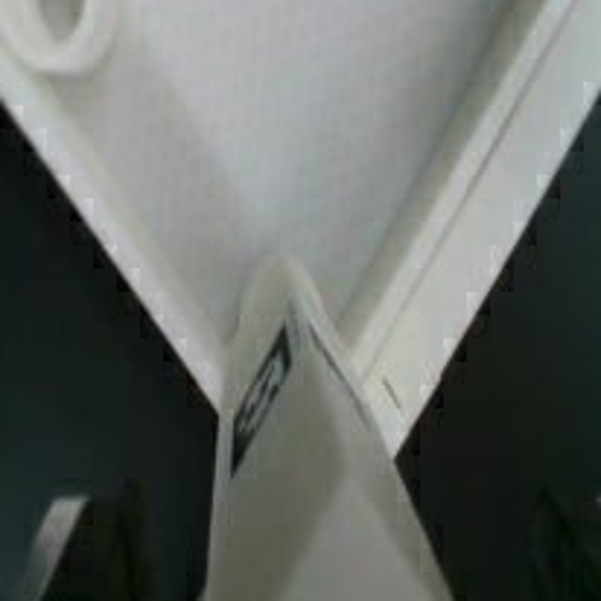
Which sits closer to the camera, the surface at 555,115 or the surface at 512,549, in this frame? the surface at 555,115
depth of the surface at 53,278 7.1 inches
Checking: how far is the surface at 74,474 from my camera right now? 7.5 inches
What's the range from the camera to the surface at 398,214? 7.5 inches
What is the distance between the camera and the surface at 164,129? 6.9 inches
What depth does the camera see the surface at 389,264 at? 7.0 inches
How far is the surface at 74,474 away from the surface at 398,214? 5.7 inches
